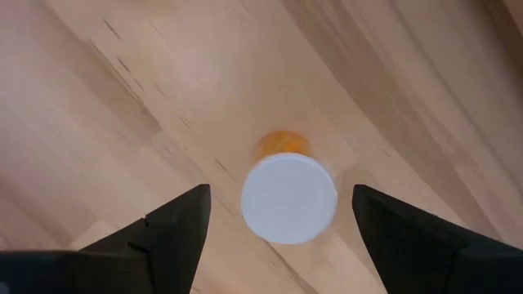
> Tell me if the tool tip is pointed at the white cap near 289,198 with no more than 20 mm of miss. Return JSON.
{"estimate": true}
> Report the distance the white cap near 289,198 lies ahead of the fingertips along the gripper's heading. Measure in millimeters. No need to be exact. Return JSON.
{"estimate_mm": 11}
